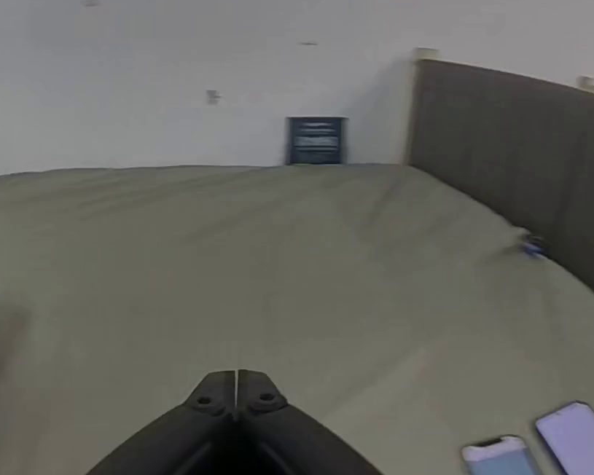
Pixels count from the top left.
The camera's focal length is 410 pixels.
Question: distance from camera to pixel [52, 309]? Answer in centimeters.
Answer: ~48.7 cm

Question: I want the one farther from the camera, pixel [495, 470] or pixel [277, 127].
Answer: pixel [277, 127]

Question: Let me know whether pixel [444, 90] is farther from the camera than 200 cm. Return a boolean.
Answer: false

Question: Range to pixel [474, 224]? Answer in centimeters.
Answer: ~74.3 cm

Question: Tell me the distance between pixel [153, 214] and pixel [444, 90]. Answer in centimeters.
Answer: ~76.9 cm

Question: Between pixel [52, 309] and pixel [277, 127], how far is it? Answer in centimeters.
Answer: ~86.7 cm

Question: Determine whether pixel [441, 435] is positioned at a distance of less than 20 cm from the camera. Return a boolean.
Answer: false

